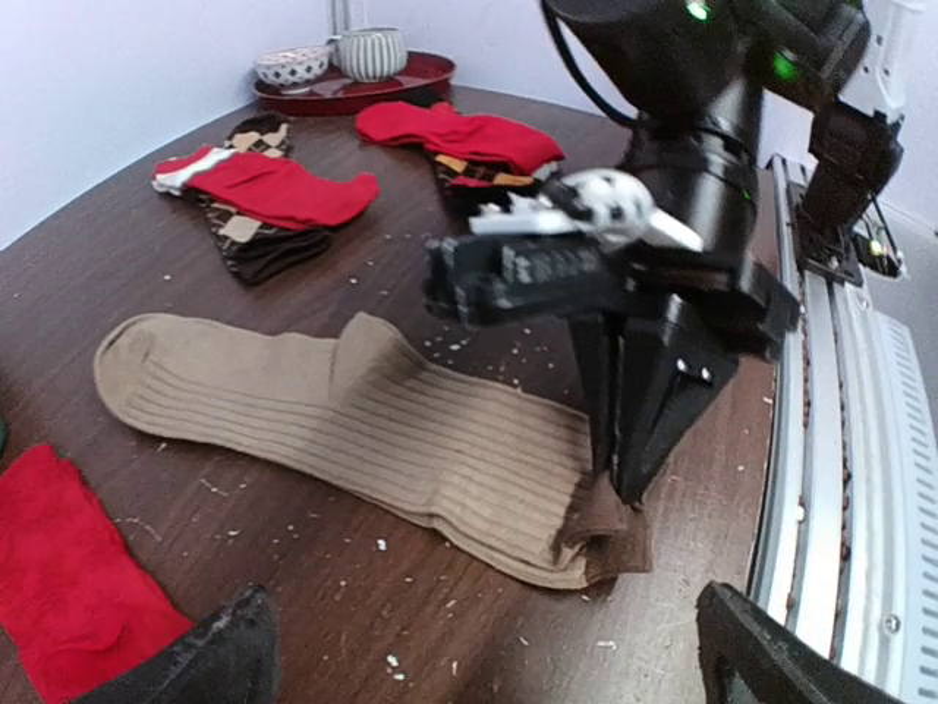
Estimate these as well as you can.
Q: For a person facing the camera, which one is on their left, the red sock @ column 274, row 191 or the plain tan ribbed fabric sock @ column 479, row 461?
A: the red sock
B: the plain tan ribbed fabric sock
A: B
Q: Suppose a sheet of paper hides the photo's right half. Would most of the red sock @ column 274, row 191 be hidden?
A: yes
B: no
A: B
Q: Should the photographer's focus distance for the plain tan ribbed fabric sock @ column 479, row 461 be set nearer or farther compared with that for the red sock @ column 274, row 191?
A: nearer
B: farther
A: A
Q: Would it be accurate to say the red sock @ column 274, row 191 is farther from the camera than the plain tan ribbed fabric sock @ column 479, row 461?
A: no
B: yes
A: B
